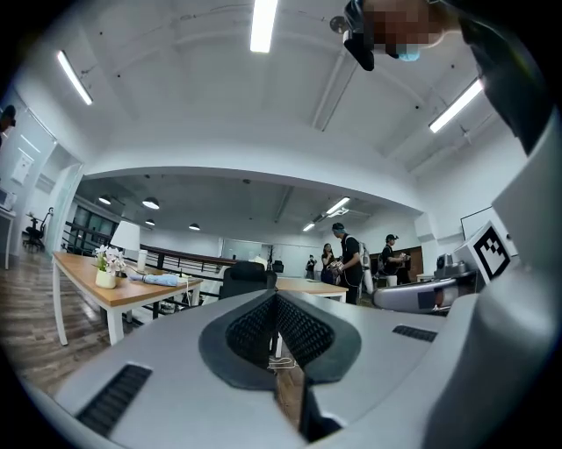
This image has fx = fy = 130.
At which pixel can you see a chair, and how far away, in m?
column 246, row 279, 1.16 m

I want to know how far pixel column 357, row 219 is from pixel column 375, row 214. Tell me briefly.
About 0.83 m apart.

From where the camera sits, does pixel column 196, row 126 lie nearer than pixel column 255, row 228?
yes

